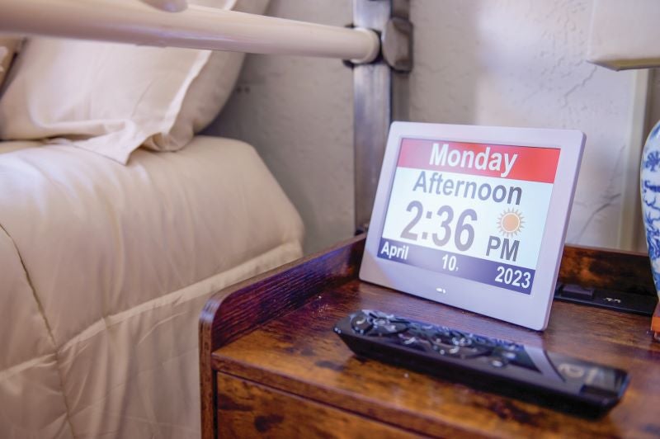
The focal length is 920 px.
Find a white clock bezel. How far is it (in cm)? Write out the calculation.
Location: (467, 287)
Endpoints: (396, 289), (584, 140)
Span in pixels = sqrt((584 - 396)**2 + (289 - 140)**2) = 240 px
True span ~ 20.7 cm
Depth = focal length * true span / span in pixels = 920 * 20.7 / 240 = 79.3 cm
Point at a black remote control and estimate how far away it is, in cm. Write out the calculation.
Location: (485, 361)
Endpoints: (337, 324), (621, 394)
Span in pixels = sqrt((621 - 337)**2 + (394 - 324)**2) = 292 px
True span ~ 21.4 cm
Depth = focal length * true span / span in pixels = 920 * 21.4 / 292 = 67.4 cm
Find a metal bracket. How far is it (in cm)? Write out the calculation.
Location: (398, 44)
Endpoints: (396, 16), (399, 71)
Span in pixels = sqrt((399 - 396)**2 + (71 - 16)**2) = 55 px
True span ~ 6.0 cm
Depth = focal length * true span / span in pixels = 920 * 6.0 / 55 = 100.4 cm
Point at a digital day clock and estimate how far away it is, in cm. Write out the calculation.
Location: (473, 216)
Endpoints: (368, 233), (571, 201)
Span in pixels = sqrt((571 - 368)**2 + (233 - 201)**2) = 206 px
True span ~ 18.2 cm
Depth = focal length * true span / span in pixels = 920 * 18.2 / 206 = 81.3 cm
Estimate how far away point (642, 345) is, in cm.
73.4
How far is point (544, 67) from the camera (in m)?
0.96
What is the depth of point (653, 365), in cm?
70.0
